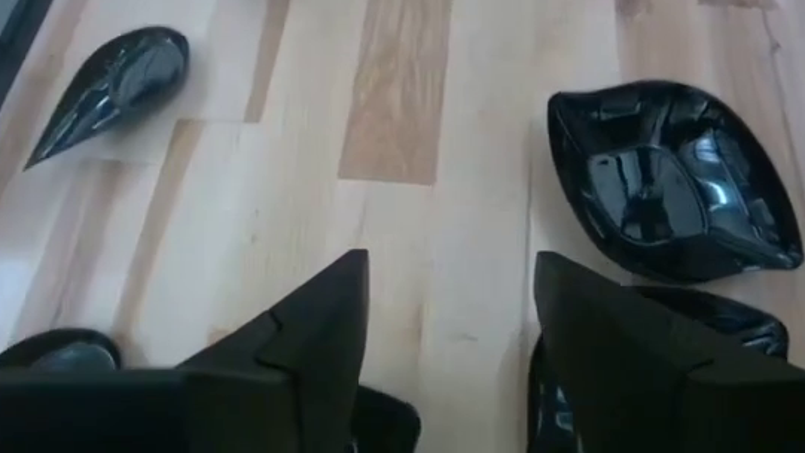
Side to side, the width of the leaf-shaped plate at pixel (682, 185) is about 8.5 cm.
